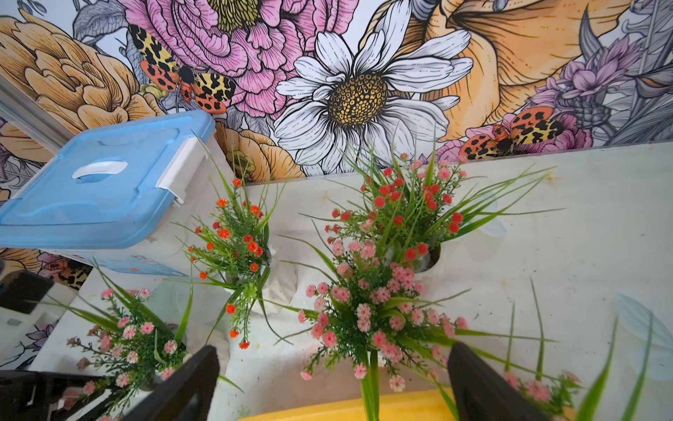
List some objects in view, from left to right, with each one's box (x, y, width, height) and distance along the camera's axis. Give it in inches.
- plastic storage box: [0, 111, 233, 165], 12.6 in
- pink artificial flower bunch: [67, 285, 122, 133], 9.9 in
- red artificial flower bunch: [188, 179, 85, 170], 10.4 in
- pink artificial flower bunch: [296, 238, 172, 154], 7.4 in
- red artificial flower bunch: [325, 153, 221, 117], 8.9 in

